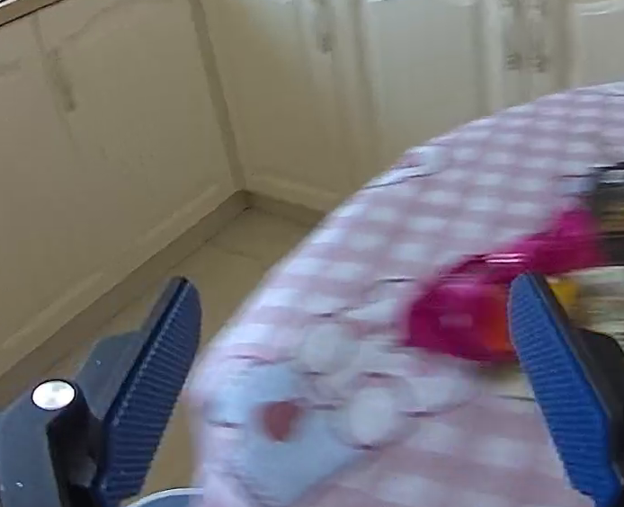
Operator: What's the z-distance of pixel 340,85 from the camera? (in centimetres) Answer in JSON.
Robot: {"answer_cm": 113.0}
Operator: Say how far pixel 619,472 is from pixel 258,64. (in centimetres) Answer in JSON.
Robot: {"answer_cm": 127.4}
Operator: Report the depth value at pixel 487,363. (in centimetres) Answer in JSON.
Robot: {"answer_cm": 21.1}
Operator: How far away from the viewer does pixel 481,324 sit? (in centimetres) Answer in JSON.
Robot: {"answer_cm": 19.7}
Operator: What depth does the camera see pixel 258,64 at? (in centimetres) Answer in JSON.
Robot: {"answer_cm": 123.8}
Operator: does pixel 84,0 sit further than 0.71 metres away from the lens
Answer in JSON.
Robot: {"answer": true}
